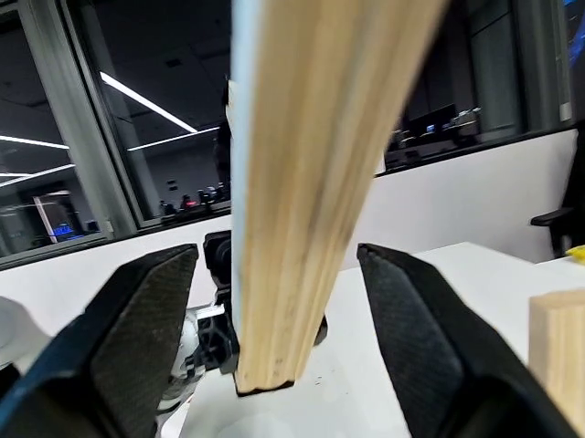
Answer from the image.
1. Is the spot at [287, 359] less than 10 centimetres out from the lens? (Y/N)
N
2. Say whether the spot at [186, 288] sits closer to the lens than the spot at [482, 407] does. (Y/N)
N
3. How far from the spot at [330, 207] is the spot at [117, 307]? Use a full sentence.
The spot at [117, 307] and the spot at [330, 207] sit about 6.2 centimetres from each other.
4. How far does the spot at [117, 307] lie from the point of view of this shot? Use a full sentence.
By my estimate, the spot at [117, 307] is 6.2 centimetres from the camera.
